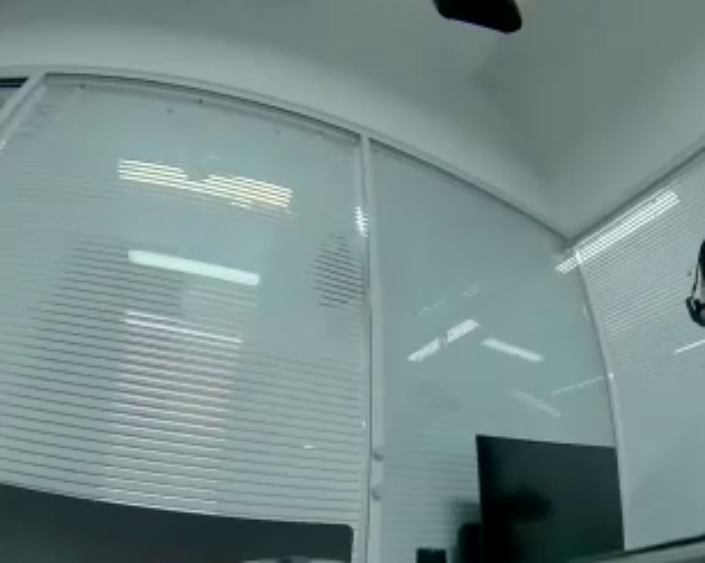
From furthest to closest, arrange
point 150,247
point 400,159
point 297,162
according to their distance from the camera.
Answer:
point 400,159, point 297,162, point 150,247

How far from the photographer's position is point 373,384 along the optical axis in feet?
2.768

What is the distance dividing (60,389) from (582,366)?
180.2 centimetres

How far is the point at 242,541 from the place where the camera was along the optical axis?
1.611 ft

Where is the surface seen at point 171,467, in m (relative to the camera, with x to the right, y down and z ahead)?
(-0.347, 0.346, 0.538)

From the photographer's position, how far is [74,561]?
1.102 feet

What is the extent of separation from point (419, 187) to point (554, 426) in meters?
1.008

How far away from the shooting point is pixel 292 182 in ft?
3.726

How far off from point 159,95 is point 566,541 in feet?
6.106

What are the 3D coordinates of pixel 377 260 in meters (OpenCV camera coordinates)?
(0.075, -0.062, 1.077)

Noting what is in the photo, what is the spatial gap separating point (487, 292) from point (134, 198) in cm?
117.1

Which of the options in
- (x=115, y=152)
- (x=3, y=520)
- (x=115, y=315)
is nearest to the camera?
(x=3, y=520)

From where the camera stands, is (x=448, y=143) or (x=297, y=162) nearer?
(x=297, y=162)

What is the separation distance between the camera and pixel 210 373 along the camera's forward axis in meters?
0.683

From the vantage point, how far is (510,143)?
7.058ft

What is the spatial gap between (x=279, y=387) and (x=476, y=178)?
54.15 inches

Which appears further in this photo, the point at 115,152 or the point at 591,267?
the point at 591,267

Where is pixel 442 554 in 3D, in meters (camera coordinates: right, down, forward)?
(0.231, 0.578, 0.614)

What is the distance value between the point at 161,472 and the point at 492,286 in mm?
1233

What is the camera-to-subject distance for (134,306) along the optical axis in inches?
27.07

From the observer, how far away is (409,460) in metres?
0.786

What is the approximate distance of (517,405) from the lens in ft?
3.528

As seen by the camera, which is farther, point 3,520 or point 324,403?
point 324,403
